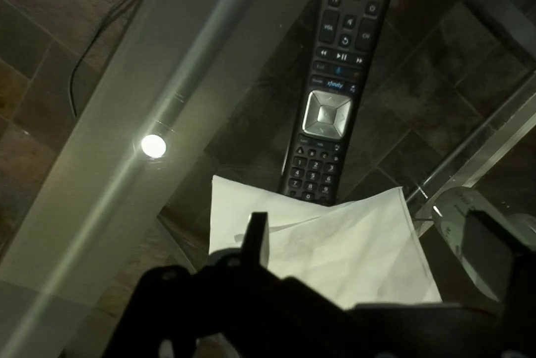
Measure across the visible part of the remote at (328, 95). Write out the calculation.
Actual span ≈ 4.4 cm
Opposite edges: (303, 88), (359, 104)
Apparent span = √((359 - 303)² + (104 - 88)²) = 58 px
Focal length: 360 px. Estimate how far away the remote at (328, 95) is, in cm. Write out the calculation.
Distance from the camera = focal length · actual span / apparent span = 360 · 4.4 / 58 = 27.3 cm
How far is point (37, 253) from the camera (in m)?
0.362
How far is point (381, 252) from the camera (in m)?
0.349
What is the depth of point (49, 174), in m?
0.327
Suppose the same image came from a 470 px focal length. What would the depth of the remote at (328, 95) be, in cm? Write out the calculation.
Distance from the camera = focal length · actual span / apparent span = 470 · 4.4 / 58 = 35.7 cm
